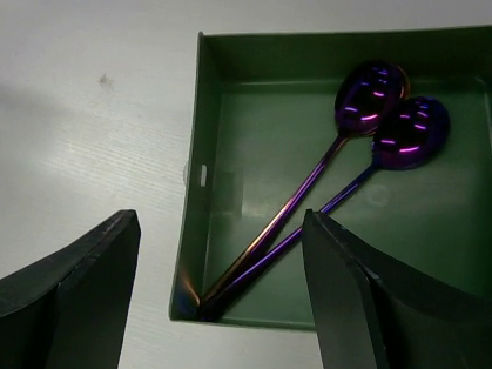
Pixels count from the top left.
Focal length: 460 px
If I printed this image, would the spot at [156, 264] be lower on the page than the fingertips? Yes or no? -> Yes.
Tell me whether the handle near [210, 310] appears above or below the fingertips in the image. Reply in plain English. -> In the image, the handle near [210, 310] is below the fingertips.
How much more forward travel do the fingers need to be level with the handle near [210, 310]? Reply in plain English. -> In the pointing direction, the distance still to close between the jaws and the handle near [210, 310] is 0.037 m.
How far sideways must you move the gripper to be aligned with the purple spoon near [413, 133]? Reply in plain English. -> To line the gripper up with the purple spoon near [413, 133], it needs to move 0.127 m right.
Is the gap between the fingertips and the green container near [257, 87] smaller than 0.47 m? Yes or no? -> Yes.
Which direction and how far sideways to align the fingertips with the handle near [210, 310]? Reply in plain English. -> The lateral offset of the handle near [210, 310] from the gripper fingertips is 0.005 m left.
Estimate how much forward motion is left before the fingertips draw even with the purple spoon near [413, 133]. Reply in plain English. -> Moving straight along its axis, the tool tip reaches the level of the purple spoon near [413, 133] after 0.127 m.
